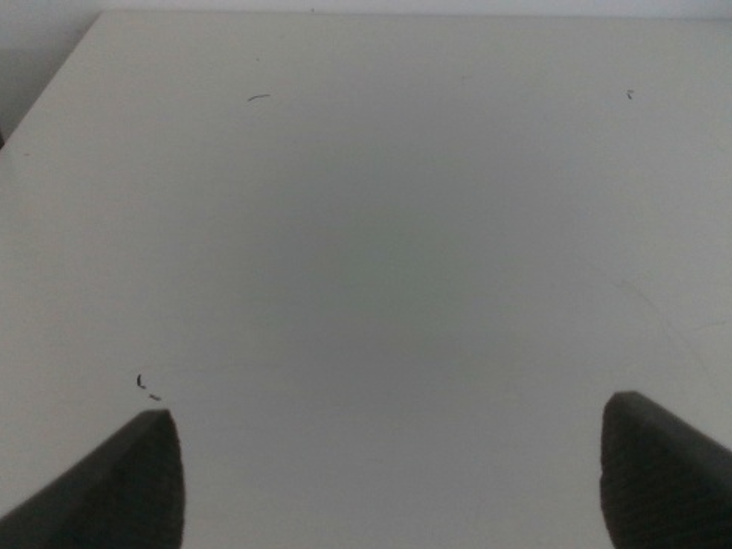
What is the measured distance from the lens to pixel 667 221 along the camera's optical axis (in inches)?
14.10

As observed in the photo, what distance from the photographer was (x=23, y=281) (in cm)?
31.9

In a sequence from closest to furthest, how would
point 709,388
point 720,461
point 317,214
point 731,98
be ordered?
point 720,461, point 709,388, point 317,214, point 731,98

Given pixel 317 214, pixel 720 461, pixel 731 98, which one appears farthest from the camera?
pixel 731 98

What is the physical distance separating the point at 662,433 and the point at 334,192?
29.2 centimetres

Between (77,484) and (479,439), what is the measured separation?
18.4 cm

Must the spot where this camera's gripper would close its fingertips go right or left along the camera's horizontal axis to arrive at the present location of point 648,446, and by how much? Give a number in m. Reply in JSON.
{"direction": "right", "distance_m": 0.035}

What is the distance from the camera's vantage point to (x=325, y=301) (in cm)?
31.0

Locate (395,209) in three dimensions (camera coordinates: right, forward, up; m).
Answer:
(0.016, 0.364, 0.034)

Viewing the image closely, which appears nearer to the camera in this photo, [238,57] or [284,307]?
[284,307]

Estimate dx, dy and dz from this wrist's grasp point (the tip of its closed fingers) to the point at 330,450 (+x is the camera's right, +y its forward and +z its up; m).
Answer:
(-0.018, 0.130, -0.032)

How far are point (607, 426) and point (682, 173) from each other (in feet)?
1.063

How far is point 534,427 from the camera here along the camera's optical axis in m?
0.258

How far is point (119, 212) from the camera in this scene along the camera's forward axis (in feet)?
1.180

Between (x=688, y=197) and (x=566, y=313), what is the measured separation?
0.126 m

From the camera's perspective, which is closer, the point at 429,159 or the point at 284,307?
the point at 284,307

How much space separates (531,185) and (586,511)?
0.656ft

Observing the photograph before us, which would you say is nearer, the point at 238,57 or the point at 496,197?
the point at 496,197

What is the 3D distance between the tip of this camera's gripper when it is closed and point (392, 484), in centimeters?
12.7

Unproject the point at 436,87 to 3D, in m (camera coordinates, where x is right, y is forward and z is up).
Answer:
(0.049, 0.477, 0.129)

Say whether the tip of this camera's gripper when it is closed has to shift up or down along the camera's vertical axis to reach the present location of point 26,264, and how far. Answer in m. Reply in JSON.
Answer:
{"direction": "up", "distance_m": 0.036}

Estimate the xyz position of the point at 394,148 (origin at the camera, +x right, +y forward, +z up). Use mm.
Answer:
(17, 412, 75)

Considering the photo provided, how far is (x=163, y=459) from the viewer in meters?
0.110

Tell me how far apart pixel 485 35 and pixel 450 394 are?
37.5cm

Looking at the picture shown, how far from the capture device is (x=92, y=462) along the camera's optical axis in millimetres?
96

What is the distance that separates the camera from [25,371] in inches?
10.91

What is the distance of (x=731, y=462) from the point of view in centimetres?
9.0
